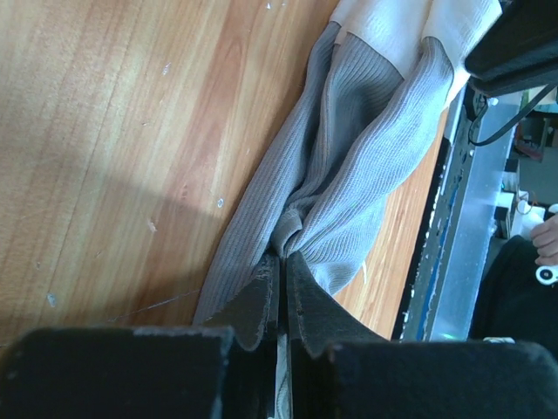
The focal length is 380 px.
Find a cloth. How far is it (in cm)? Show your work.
Position in the image: (357, 131)
Opposite edges: (281, 129), (395, 187)
Apparent span = √((395 - 281)² + (187 - 129)²) = 128 px
Physical span ≈ 5.1 cm
Distance = focal length × physical span / apparent span = 380 × 5.1 / 128 = 15.1 cm
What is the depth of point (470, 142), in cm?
43.1
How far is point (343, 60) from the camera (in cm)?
14.0
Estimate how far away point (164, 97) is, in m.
0.10
